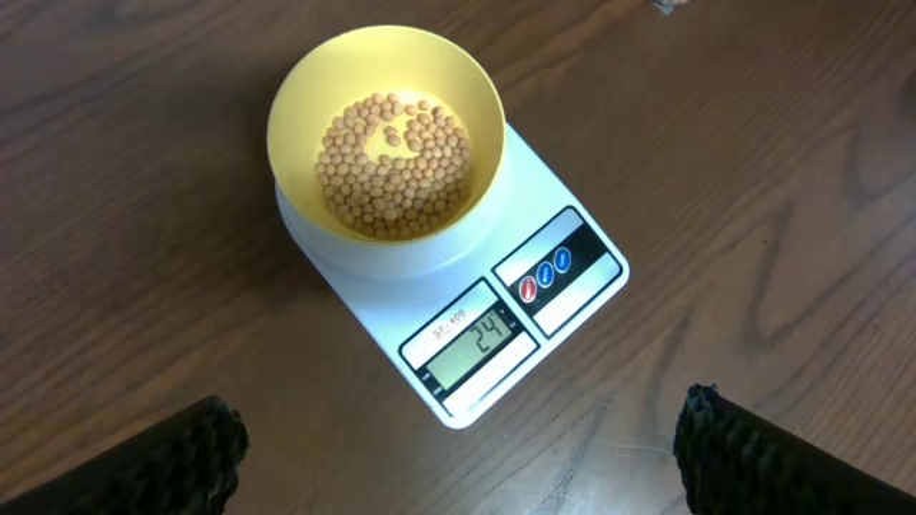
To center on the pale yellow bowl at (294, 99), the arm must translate left.
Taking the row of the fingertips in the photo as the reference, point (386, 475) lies below it.
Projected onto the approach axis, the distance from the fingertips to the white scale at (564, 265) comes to 0.19 m.
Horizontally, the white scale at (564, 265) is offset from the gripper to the right.
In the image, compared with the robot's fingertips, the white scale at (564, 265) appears higher.
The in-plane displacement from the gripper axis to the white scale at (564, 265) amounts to 0.06 m right and 0.06 m down.
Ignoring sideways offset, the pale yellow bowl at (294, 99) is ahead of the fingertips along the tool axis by 0.18 m.
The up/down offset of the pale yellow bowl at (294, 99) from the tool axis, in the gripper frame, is 0.04 m up.
